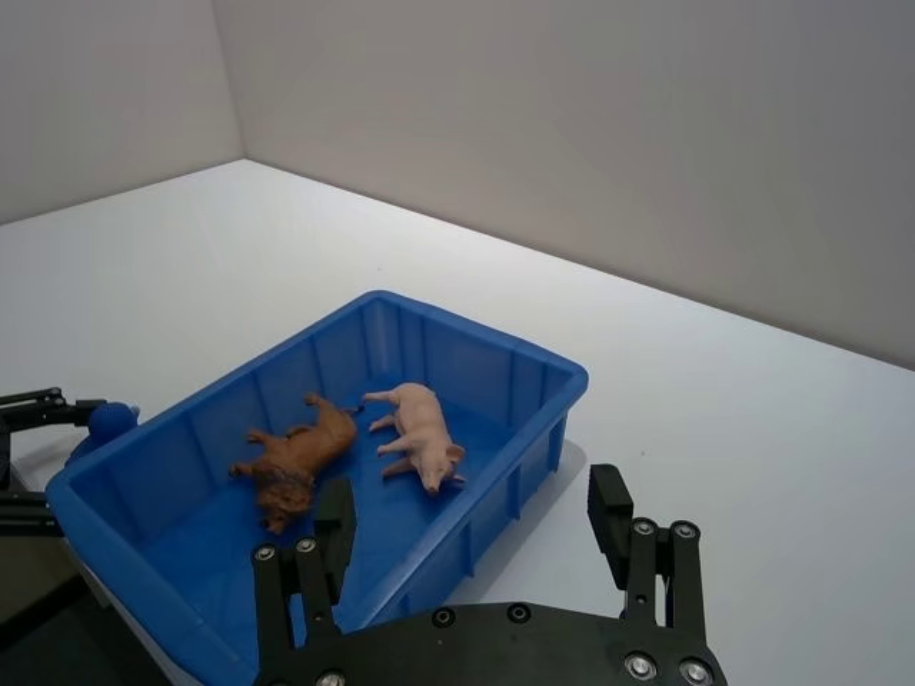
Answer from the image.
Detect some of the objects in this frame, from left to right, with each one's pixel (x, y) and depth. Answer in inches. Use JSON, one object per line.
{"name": "blue plastic bin", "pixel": [156, 512], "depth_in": 12.4}
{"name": "brown toy lion", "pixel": [283, 475], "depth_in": 12.7}
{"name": "pink toy pig", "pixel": [429, 449], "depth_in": 13.5}

